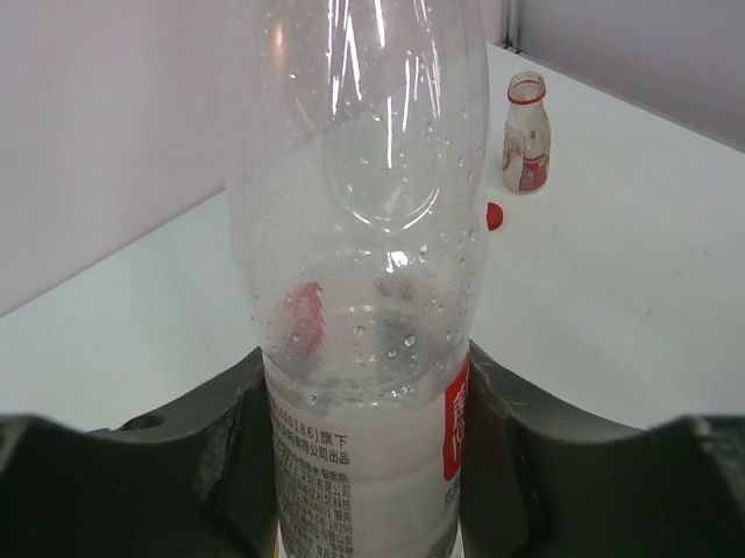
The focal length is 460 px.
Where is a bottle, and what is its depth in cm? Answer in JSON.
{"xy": [526, 154], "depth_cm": 54.1}
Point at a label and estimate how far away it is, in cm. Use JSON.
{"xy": [363, 491], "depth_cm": 9.0}
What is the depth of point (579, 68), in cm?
77.8
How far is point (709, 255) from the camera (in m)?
0.484
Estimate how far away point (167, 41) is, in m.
0.563
